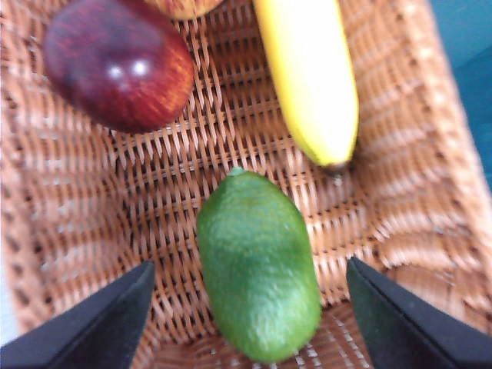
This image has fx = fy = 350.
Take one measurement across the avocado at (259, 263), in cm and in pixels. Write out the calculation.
Actual span ≈ 4.9 cm
Opposite edges: (203, 275), (311, 254)
Span in pixels = √((311 − 203)² + (275 − 254)²) = 110 px
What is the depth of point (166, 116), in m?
0.17
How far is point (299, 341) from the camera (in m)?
0.15
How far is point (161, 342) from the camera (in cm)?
19.3
